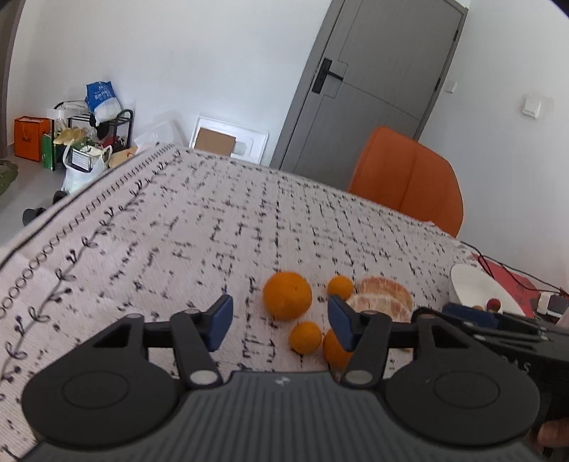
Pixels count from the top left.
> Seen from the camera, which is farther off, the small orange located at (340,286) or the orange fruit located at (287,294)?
The small orange.
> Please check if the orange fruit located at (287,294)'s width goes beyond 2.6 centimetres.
Yes.
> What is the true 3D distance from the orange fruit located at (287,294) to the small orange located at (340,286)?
About 6.7 centimetres.
